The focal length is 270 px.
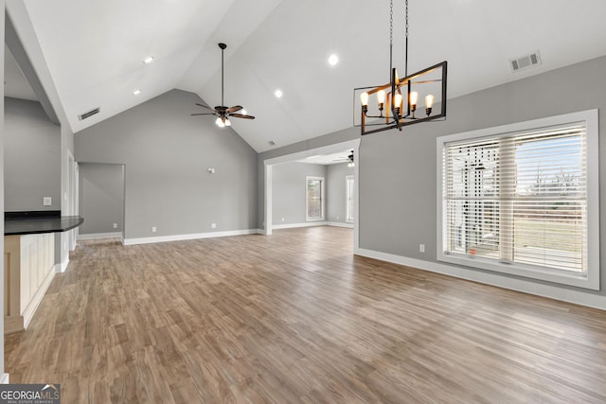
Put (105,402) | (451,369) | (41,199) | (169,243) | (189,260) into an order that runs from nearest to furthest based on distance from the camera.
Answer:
(105,402) < (451,369) < (41,199) < (189,260) < (169,243)

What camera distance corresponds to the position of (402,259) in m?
4.98

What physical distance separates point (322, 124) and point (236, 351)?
520cm

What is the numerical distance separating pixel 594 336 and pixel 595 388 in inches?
38.7

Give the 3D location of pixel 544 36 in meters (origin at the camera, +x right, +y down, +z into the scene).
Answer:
(2.69, -1.84, 3.04)

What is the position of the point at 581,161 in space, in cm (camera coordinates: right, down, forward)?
(329, -48, 323)

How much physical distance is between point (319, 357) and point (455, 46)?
4.02 metres

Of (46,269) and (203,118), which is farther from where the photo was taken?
(203,118)

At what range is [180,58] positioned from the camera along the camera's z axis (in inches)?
209

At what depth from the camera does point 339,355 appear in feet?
6.98

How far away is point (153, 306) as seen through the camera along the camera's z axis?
10.2 feet

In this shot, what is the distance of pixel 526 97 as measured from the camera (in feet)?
11.6

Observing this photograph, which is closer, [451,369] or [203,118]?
[451,369]

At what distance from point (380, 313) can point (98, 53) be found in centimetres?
462

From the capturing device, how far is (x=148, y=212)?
7.30 meters

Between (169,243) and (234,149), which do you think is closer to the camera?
(169,243)

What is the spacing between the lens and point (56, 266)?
4.42 m

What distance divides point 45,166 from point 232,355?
426cm

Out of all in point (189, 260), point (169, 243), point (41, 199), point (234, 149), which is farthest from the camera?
point (234, 149)

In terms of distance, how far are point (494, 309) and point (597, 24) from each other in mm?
3149

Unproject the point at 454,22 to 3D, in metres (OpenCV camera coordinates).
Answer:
(1.83, -2.18, 3.32)

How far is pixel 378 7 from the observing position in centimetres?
349

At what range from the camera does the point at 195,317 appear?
2.82m
